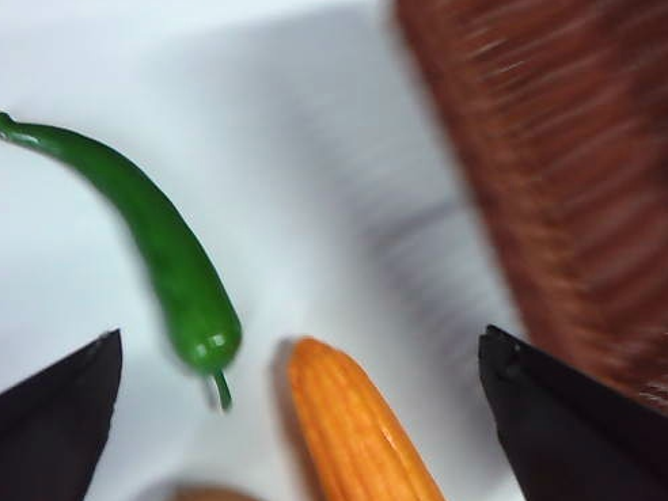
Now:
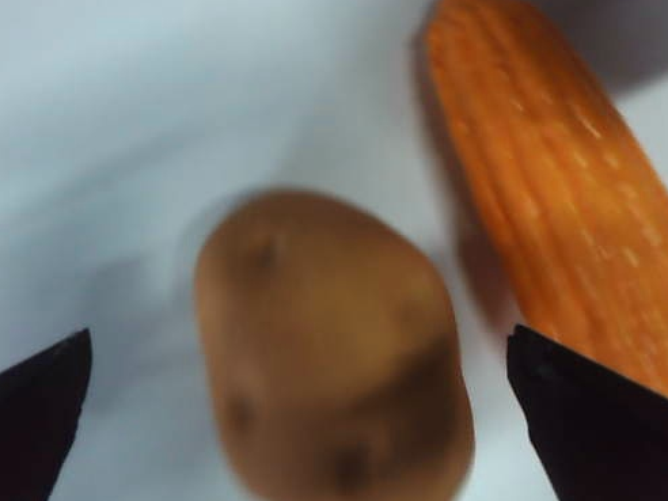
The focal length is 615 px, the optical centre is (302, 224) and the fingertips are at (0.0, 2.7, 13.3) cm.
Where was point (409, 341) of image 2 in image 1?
out of view
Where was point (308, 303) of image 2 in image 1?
out of view
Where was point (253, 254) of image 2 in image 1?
out of view
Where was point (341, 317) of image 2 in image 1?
out of view
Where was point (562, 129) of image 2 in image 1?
[376, 442]
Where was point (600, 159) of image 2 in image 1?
[398, 461]
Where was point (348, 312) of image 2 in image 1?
out of view
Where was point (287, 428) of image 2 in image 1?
out of view
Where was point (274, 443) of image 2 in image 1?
out of view
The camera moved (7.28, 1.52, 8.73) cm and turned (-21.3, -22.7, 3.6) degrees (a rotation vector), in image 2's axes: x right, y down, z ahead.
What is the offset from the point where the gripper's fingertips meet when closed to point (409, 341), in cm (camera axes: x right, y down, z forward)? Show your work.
Match in image 1: out of view, so can't triangulate
Depth ≈ 14.2 cm
Right of the camera = (x - centre x) * depth / focal length = (409 - 302) * 14.2 / 615 = 2.5 cm
Down from the camera = (y - centre y) * depth / focal length = (341 - 224) * 14.2 / 615 = 2.7 cm
From the fingertips = (right, down, depth) - fingertips = (2.5, 2.7, 14.2) - (0.0, 2.7, 13.3) = (2.5, 0.0, 0.9) cm
Between the fingers? maybe
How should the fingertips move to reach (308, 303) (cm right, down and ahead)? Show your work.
Match in image 1: out of view, so can't triangulate
Depth ≈ 14.1 cm
Right of the camera = (x - centre x) * depth / focal length = (308 - 302) * 14.1 / 615 = 0.1 cm
Down from the camera = (y - centre y) * depth / focal length = (303 - 224) * 14.1 / 615 = 1.8 cm
From the fingertips = (right, down, depth) - fingertips = (0.1, 1.8, 14.1) - (0.0, 2.7, 13.3) = (0.1, -0.9, 0.8) cm
Between the fingers? maybe
